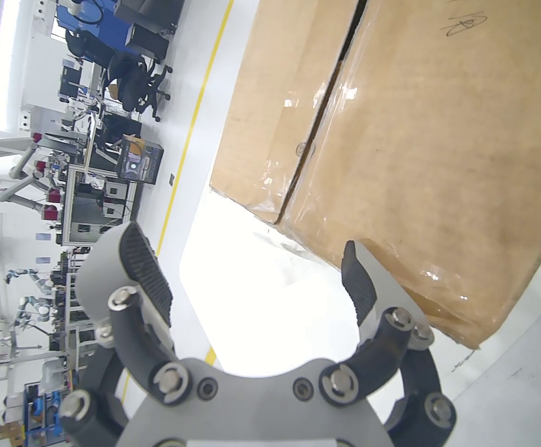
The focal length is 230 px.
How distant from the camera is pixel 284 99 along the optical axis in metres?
0.18

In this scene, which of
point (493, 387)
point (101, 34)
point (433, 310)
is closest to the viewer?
point (433, 310)

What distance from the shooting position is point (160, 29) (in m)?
2.76

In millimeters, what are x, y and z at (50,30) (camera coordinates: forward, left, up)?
(3948, 4486, 3969)

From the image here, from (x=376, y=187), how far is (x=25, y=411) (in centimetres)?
775.2

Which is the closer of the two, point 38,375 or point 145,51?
point 145,51

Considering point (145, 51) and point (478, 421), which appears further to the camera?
point (145, 51)

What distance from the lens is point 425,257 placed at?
9.7 cm

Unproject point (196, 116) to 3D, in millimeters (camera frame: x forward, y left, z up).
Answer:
(2074, 686, 1001)

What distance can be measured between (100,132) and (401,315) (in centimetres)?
348.6

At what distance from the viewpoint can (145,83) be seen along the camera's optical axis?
2628mm

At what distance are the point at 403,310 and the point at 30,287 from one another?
662.5 cm

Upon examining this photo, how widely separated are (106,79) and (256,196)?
137.37 inches

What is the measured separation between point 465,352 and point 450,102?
0.23 meters

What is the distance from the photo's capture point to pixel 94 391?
0.06m

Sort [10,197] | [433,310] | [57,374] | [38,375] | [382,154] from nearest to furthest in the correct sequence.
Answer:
[433,310]
[382,154]
[10,197]
[57,374]
[38,375]

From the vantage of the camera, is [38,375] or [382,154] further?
[38,375]

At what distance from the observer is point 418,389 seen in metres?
0.07

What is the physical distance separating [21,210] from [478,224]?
22.471 feet

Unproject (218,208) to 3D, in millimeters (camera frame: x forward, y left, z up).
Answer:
(534, 125, 36)

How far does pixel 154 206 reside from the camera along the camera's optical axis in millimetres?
2695

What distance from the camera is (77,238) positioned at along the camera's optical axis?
9.549 feet

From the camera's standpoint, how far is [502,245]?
0.262 ft
